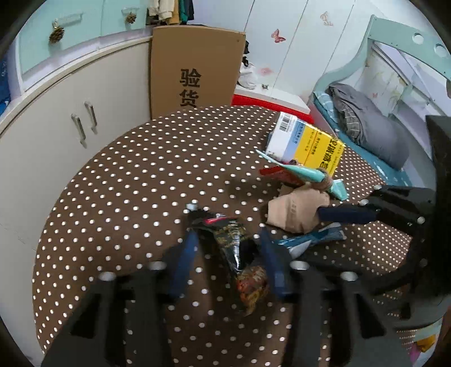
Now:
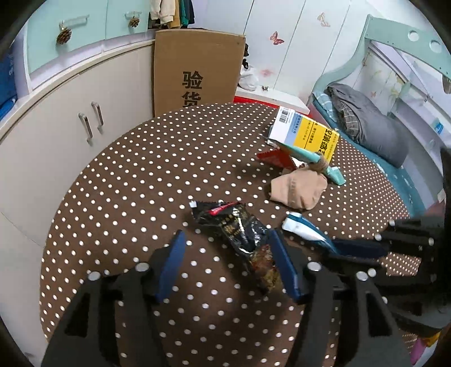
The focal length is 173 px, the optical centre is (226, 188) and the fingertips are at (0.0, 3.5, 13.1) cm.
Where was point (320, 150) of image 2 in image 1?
[323, 163]
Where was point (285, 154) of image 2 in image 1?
[285, 173]
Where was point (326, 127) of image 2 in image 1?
[330, 136]
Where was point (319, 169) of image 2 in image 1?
[322, 188]
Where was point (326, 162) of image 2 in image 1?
[330, 180]
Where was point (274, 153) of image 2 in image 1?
[272, 171]
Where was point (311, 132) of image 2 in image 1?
[315, 142]
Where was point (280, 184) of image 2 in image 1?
[278, 206]
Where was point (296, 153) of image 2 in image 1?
[299, 173]
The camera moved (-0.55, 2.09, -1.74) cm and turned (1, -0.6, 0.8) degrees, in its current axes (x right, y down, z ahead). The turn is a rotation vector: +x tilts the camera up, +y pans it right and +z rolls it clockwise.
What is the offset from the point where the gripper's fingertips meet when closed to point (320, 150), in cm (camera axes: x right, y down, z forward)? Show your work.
Same point in image 1: (323, 163)
Lens distortion: too large to triangulate
Depth by eye ~ 20.4 cm
Right of the camera ~ 12.5 cm
Down from the camera ~ -5.0 cm
From the fingertips = (right, down, depth) - fingertips = (12.5, -5.0, 20.4) - (0.0, 3.5, 13.1) = (12.5, -8.5, 7.3) cm
Would closing now pinch that exact spot? no
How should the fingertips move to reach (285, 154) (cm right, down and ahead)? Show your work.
Same point in image 1: (285, 173)
Lens distortion: too large to triangulate
Depth by eye ~ 17.0 cm
Right of the camera ~ 6.0 cm
Down from the camera ~ -3.5 cm
From the fingertips = (right, down, depth) - fingertips = (6.0, -3.5, 17.0) - (0.0, 3.5, 13.1) = (6.0, -7.0, 3.9) cm
Would closing now pinch that exact spot? no
